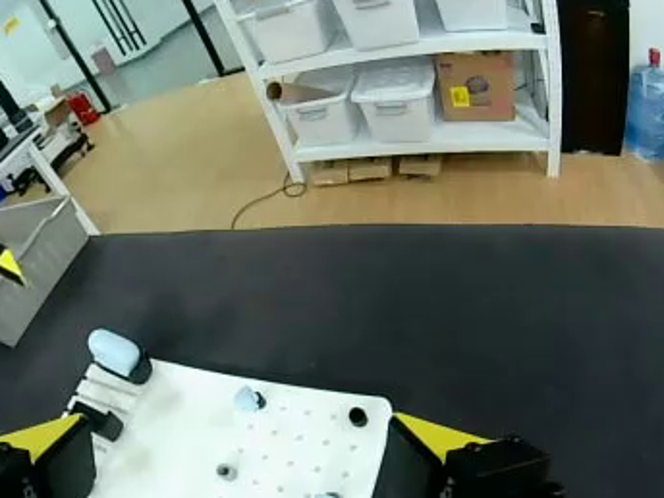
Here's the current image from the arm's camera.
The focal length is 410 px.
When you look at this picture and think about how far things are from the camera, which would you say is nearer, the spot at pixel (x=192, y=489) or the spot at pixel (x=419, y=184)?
spot at pixel (x=192, y=489)
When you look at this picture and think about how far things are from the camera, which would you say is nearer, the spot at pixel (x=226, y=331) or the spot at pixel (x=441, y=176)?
spot at pixel (x=226, y=331)
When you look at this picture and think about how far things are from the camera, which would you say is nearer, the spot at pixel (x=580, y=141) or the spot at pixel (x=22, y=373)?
spot at pixel (x=22, y=373)
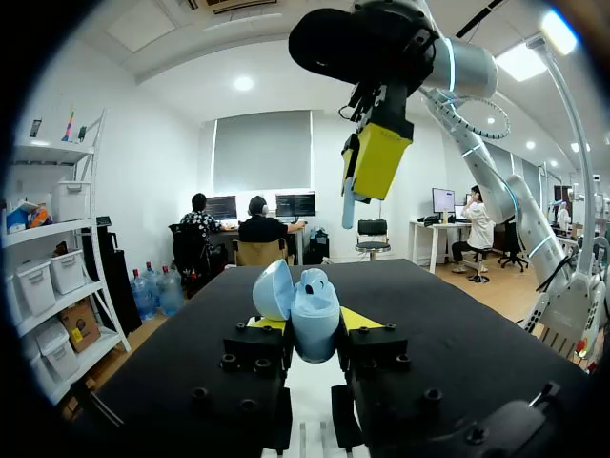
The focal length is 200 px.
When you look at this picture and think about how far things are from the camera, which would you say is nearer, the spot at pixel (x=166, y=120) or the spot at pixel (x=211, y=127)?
spot at pixel (x=166, y=120)
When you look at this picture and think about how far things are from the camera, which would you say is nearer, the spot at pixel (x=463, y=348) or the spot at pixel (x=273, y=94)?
spot at pixel (x=463, y=348)
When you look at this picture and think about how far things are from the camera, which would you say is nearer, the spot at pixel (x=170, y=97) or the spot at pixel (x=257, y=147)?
spot at pixel (x=170, y=97)
